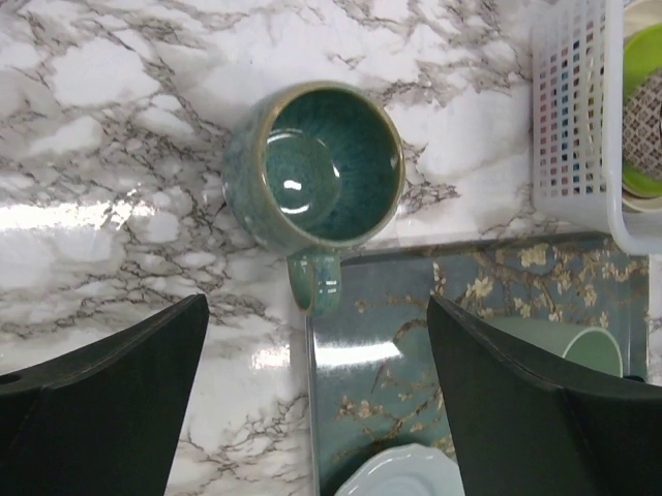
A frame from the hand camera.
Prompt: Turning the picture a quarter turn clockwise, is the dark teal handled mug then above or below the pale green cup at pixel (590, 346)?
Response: above

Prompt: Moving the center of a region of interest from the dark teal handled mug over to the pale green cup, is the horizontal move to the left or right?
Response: right

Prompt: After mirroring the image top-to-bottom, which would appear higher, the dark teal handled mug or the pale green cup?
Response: the pale green cup

